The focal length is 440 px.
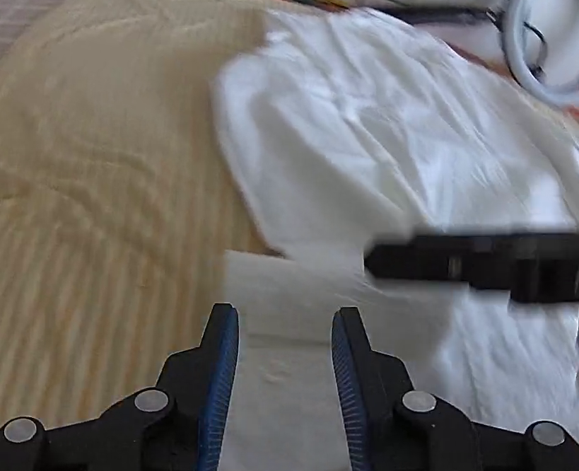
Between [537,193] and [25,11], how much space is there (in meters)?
0.460

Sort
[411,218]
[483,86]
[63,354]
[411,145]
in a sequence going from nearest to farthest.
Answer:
[63,354] < [411,218] < [411,145] < [483,86]

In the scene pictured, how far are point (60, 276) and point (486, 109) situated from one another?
42.6 cm

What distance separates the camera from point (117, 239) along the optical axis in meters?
0.193

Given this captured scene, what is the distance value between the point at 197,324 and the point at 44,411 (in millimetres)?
77

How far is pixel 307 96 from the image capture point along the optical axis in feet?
0.912

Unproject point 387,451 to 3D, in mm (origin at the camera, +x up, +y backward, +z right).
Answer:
(-38, -68, 17)

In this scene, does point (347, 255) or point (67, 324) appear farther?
point (347, 255)

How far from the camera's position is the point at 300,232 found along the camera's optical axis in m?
0.214

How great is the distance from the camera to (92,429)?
0.215ft

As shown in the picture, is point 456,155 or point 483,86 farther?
point 483,86

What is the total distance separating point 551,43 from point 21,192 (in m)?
0.754

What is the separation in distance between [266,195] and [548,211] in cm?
25.0

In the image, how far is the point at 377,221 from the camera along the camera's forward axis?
0.230 metres

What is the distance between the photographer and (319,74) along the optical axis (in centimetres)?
31.5

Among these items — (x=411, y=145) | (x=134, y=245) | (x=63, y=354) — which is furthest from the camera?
(x=411, y=145)

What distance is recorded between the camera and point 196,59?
0.947 feet

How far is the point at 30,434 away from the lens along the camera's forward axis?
0.061m

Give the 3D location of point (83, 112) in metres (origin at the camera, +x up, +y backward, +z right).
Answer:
(0.069, -0.219, -0.117)

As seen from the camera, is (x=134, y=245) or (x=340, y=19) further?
(x=340, y=19)

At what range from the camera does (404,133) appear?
29.5 centimetres

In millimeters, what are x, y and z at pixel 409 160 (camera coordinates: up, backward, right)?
(49, -276, 80)
